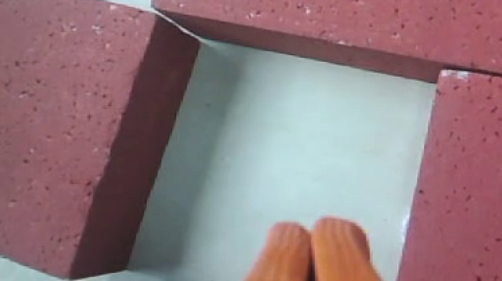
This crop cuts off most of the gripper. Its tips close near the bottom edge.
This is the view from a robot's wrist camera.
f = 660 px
Aligning the TCP with the brick at pixel (37, 94) requires a shift to the left.
Measured along the approach axis, the fingertips are short of the brick at pixel (37, 94) by 18 cm.
